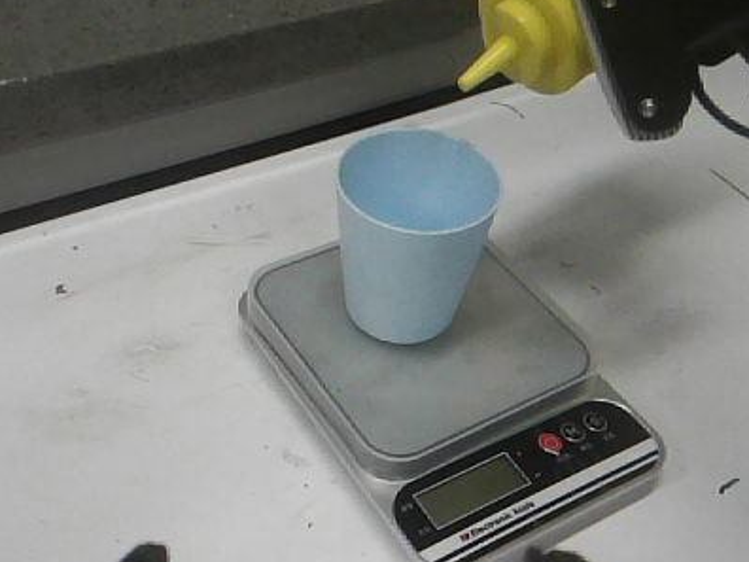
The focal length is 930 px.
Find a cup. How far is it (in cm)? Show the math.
Pixel: (418, 193)
Edge pixels: (418, 129), (418, 341)
Apparent size = 341 - 129 = 212 px
Real size ≈ 10.0 cm
Depth = focal length * real size / apparent size = 930 * 10.0 / 212 = 43.9 cm
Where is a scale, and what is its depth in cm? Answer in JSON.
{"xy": [485, 439], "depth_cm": 44.4}
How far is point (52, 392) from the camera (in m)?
0.475
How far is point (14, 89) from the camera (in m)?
0.488
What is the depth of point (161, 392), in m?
0.480
